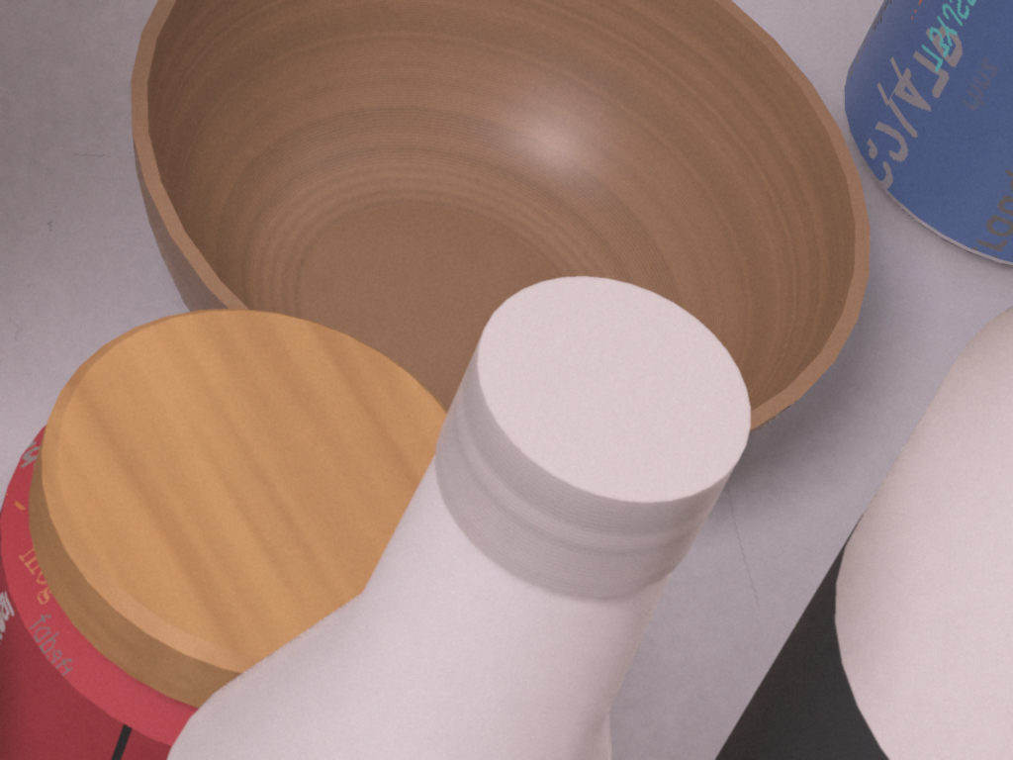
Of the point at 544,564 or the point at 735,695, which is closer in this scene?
the point at 544,564

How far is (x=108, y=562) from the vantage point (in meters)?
0.491

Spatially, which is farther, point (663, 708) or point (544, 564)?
point (663, 708)

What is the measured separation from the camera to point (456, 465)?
362 millimetres

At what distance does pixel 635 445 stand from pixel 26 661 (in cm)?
17.8

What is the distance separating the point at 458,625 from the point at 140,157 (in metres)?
0.253

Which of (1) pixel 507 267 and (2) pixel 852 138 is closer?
(1) pixel 507 267

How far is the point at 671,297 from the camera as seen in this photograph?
0.680m

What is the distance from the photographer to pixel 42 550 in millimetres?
501

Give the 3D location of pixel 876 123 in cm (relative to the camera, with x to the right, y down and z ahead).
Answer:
(7.8, -5.4, 72.4)

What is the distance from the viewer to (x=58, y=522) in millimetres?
495

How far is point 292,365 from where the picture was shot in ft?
1.718

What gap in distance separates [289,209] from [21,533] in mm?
175

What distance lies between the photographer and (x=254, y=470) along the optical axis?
50.9cm

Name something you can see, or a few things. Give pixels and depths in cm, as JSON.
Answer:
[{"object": "jar", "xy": [194, 521], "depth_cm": 50.0}]

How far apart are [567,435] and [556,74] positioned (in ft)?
1.137

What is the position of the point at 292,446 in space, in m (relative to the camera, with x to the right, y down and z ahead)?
(-0.032, 0.010, 0.514)

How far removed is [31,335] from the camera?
643 mm
